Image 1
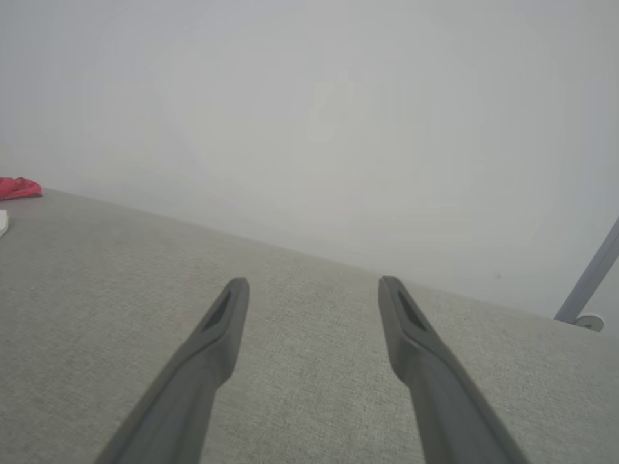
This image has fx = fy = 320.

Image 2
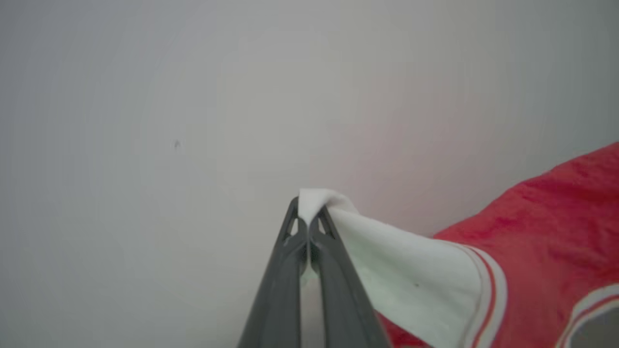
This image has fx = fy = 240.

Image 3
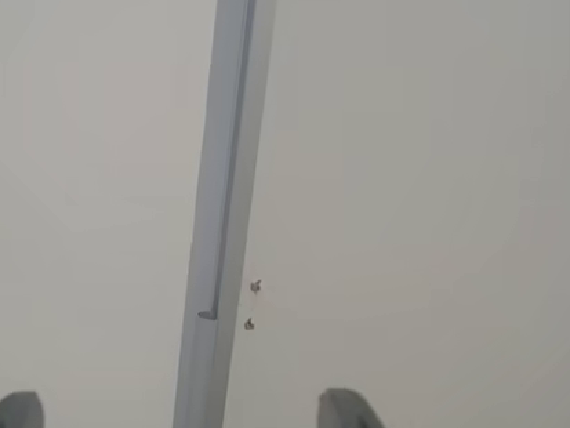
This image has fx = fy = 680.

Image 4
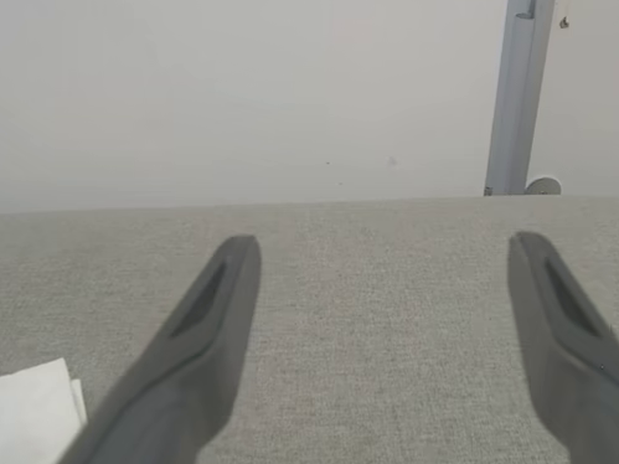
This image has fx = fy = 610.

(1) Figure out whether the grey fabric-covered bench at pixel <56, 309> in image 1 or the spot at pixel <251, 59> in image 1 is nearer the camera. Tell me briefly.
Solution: The grey fabric-covered bench at pixel <56, 309> in image 1 is closer.
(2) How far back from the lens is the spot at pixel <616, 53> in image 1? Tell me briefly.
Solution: About 0.333 meters from the camera.
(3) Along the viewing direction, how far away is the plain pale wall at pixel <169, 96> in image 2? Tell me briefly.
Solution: Roughly 0.280 meters from the viewpoint.
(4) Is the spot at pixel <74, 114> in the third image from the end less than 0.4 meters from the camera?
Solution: yep
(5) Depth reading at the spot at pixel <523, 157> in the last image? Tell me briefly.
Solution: Roughly 0.683 meters.
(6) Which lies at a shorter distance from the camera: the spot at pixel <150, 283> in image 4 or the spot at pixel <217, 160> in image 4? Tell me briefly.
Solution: The spot at pixel <150, 283> in image 4 is the nearer one.
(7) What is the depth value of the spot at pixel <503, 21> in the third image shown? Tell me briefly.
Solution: The spot at pixel <503, 21> in the third image shown sits about 0.684 meters away.
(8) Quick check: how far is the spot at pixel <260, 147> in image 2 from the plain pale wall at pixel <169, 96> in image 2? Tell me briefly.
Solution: They're about 0.126 meters apart.
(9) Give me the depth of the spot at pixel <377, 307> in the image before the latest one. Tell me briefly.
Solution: That's 0.710 meters.
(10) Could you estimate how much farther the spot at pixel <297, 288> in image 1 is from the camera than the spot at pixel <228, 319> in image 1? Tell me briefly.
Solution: Roughly 0.227 meters.
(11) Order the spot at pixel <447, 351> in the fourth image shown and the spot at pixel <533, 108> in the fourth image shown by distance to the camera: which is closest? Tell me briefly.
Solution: The spot at pixel <447, 351> in the fourth image shown.
